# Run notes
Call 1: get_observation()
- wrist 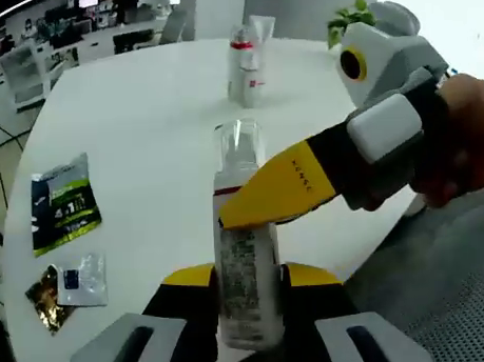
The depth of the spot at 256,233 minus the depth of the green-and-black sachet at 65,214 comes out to -0.123 m.
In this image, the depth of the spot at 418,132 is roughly 0.067 m.
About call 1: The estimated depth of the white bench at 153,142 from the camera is 0.340 m.
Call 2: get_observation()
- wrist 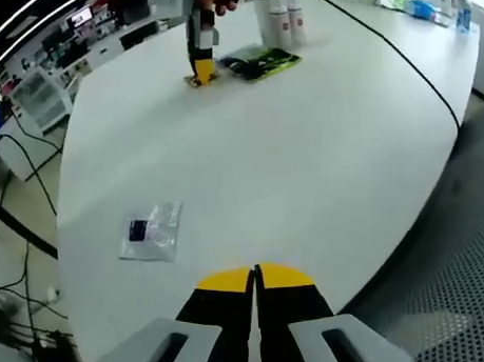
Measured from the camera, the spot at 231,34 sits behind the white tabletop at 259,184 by 0.330 m.
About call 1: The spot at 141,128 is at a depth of 0.366 m.
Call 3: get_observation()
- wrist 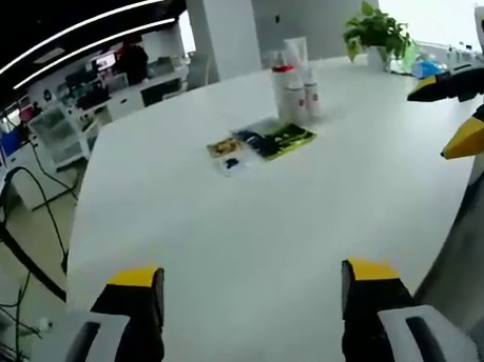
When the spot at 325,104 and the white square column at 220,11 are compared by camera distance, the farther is the white square column at 220,11.
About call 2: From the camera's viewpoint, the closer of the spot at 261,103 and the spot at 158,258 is the spot at 158,258.
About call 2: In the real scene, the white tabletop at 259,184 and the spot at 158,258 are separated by 0.116 m, point to point.
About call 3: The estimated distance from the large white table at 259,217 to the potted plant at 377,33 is 1.109 m.
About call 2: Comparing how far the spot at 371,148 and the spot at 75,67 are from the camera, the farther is the spot at 75,67.
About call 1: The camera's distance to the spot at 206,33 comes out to 2.422 m.
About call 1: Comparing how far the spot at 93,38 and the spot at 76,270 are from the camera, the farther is the spot at 93,38.
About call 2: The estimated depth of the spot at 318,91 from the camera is 0.281 m.
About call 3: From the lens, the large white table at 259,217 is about 0.266 m away.
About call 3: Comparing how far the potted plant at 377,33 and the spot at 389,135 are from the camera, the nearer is the spot at 389,135.
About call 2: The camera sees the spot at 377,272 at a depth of 0.134 m.
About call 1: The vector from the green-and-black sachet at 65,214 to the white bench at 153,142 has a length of 0.183 m.
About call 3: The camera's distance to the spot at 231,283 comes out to 0.200 m.
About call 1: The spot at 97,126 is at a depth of 0.368 m.
